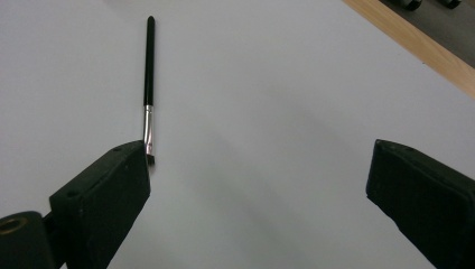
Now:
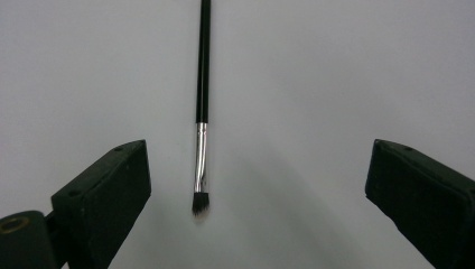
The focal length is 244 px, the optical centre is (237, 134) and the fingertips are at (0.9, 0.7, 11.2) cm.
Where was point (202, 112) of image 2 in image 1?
[148, 97]
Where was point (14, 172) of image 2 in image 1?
out of view
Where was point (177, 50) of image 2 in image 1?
[127, 55]
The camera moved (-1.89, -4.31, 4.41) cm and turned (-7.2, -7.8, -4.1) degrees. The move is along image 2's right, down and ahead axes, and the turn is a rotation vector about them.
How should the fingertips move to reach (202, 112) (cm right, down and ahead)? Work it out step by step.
Match in image 1: (148, 97)
Lens distortion: small
With the camera's turn undone = (148, 97) rotated by (7.2, 7.8, 4.1) degrees = (186, 62)
Parallax in y = 62 - 112 = -50 px
Pixels from centre = 62 - 134 = -72 px
Depth = (focal length × move down - pixels from centre × move ahead) / parallax = (244 × (-4.31) - (-72) × 4.41) / (-50) = (-1051.64 - (-317.52)) / (-50) = -734.12 / (-50) = 14.7 cm
Right of the camera = (x - centre x) × depth / focal length = (202 - 237) × 14.7 / 244 = -2.1 cm
Down from the camera = (y - centre y) × depth / focal length = (112 - 134) × 14.7 / 244 = -1.3 cm
Offset = (right, down, depth) - fingertips = (-2.1, -1.3, 14.7) - (0.9, 0.7, 11.2) = (-3.0, -2.0, 3.5) cm
Is that point where the fingertips would close? no
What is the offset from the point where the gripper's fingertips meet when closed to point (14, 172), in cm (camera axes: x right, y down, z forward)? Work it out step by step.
Match in image 1: out of view, so can't triangulate
Depth by eye ≈ 13.3 cm
Right of the camera = (x - centre x) × depth / focal length = (14 - 237) × 13.3 / 244 = -12.2 cm
Down from the camera = (y - centre y) × depth / focal length = (172 - 134) × 13.3 / 244 = 2.1 cm
Offset = (right, down, depth) - fingertips = (-12.2, 2.1, 13.3) - (0.9, 0.7, 11.2) = (-13.1, 1.4, 2.1) cm
Is that point where the fingertips would close? no
